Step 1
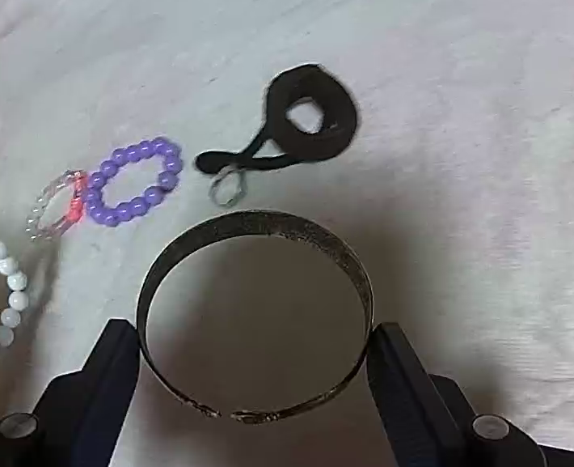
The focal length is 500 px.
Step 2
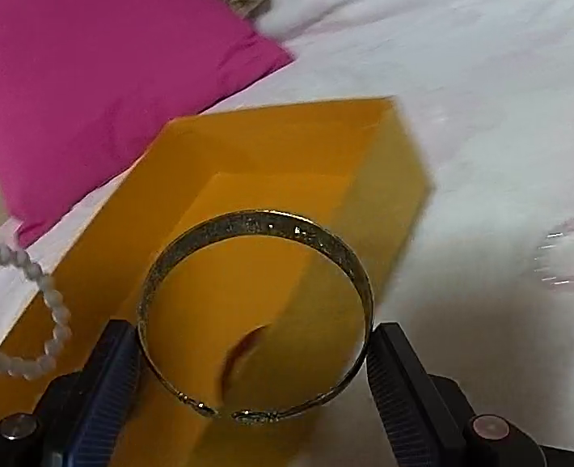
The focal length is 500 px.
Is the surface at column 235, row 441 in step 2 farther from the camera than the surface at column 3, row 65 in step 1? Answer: No.
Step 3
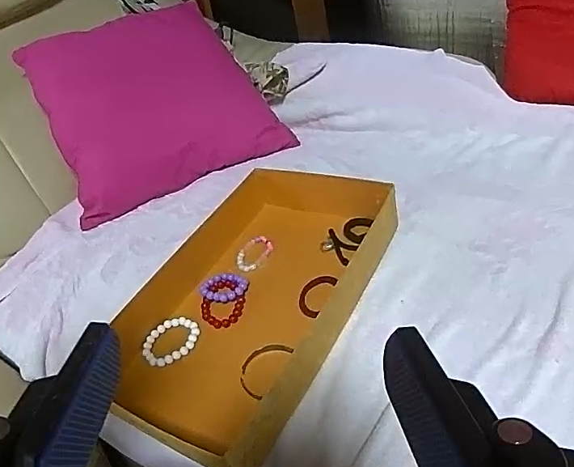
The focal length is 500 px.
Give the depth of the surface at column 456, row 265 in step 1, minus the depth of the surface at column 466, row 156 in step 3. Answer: -55.7 cm.
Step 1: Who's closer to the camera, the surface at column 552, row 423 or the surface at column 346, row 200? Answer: The surface at column 552, row 423.
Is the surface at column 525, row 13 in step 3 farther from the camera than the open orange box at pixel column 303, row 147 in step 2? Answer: Yes.
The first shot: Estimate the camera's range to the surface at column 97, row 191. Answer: Approximately 26.0 cm.
